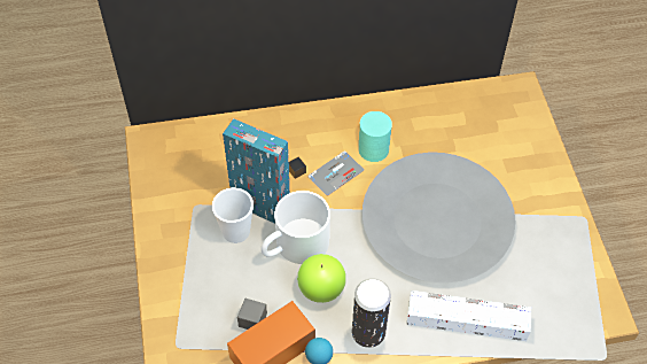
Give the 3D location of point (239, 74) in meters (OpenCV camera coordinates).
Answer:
(-0.167, -0.214, 1.874)

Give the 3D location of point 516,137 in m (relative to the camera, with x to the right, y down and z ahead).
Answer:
(0.349, -0.081, 1.687)

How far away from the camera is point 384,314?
4.498 feet

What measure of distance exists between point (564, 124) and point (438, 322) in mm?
1320

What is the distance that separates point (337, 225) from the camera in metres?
1.58

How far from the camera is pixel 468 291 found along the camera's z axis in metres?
1.51

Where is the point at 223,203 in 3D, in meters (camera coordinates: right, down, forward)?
(-0.163, 0.035, 1.536)

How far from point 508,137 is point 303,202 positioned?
411mm

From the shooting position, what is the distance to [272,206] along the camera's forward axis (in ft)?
5.04

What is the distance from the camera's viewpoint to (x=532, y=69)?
272.8 cm

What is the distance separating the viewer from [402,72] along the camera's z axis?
1.96 metres

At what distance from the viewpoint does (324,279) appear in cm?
144.7

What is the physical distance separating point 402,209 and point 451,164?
12.4 centimetres

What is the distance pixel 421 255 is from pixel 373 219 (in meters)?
0.10

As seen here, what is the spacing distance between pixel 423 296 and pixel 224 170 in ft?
1.39

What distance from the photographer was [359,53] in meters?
1.89

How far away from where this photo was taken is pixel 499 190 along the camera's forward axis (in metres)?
1.60
